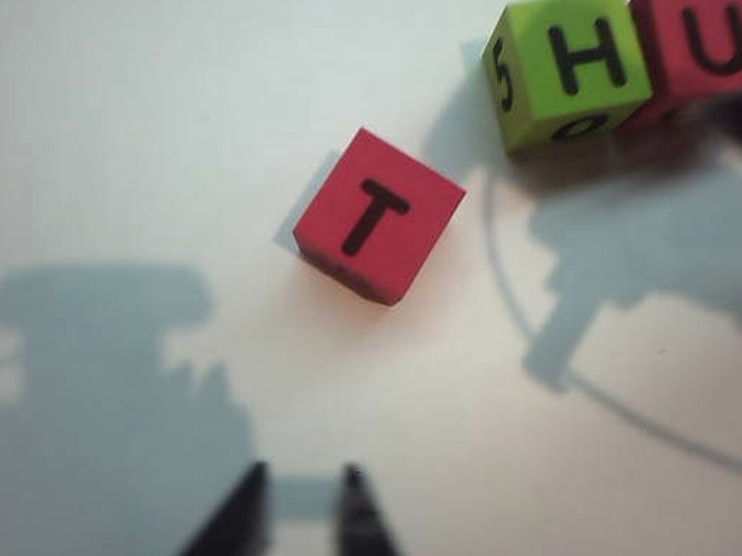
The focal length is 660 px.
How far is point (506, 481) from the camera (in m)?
0.284
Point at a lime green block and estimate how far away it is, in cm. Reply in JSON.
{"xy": [564, 57], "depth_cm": 27.0}
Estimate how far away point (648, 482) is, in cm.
28.5
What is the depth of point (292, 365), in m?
0.291
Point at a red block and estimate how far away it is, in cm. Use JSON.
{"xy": [371, 228], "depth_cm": 25.4}
